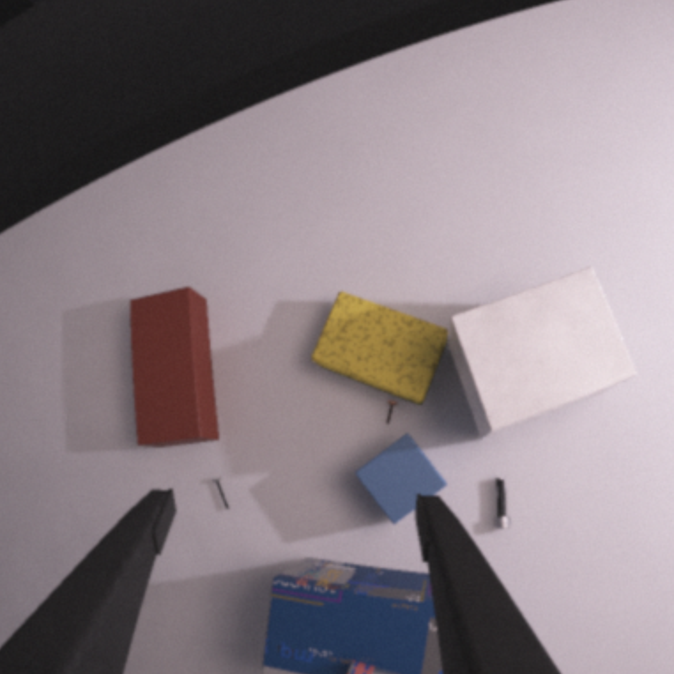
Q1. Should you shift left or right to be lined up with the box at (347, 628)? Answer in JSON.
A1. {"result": "right"}

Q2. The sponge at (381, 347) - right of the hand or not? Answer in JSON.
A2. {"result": true}

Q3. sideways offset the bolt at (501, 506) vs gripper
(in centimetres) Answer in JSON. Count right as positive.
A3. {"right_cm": 12.9}

